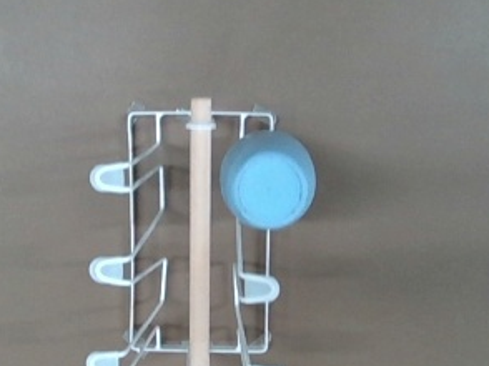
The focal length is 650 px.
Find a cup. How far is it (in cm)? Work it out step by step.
Position in the image: (268, 180)
Edge pixels: (268, 130), (268, 230)
Size in the image = 230 - 130 = 100 px
Physical size: about 7.4 cm
Depth = focal length * physical size / size in the image = 650 * 7.4 / 100 = 48.1 cm
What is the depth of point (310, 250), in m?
0.607
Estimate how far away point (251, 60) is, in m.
0.582
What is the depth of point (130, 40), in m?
0.585
